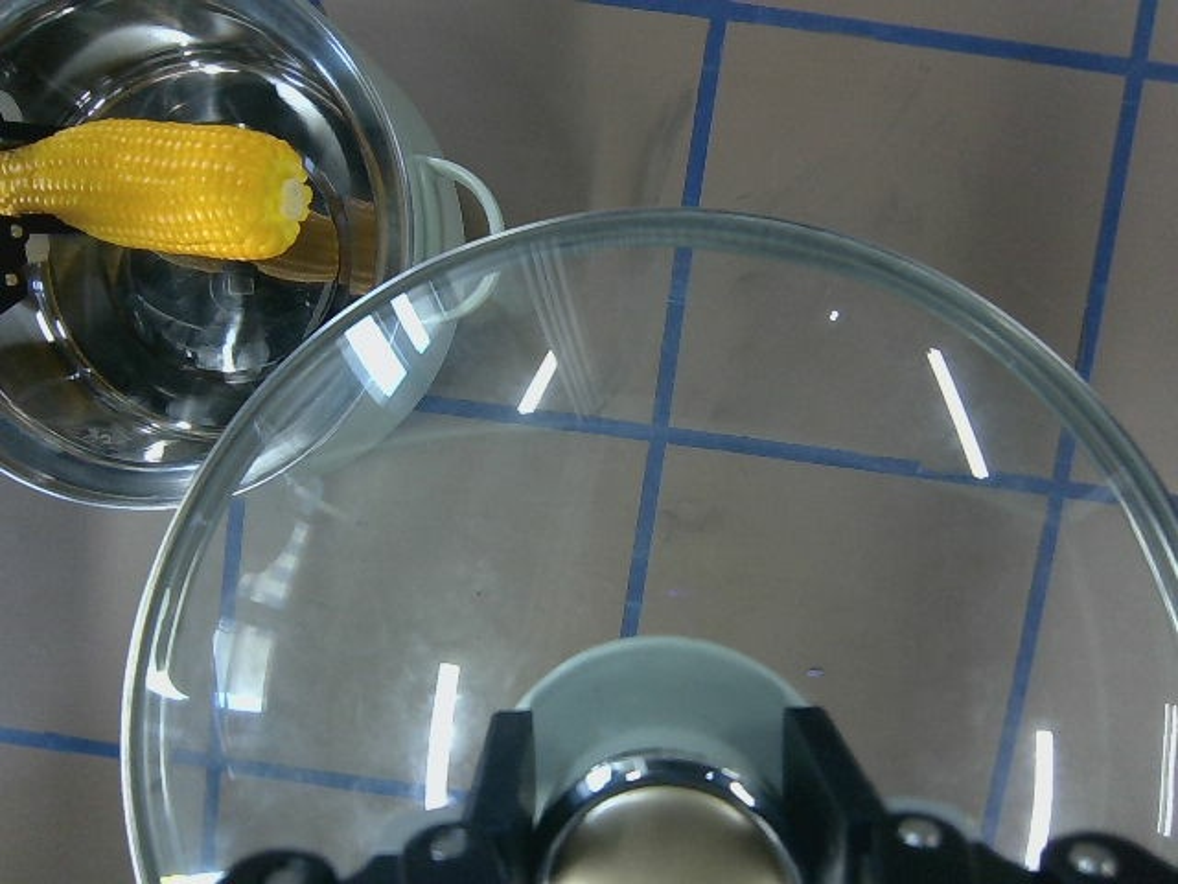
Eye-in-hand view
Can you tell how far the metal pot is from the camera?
0.437 m

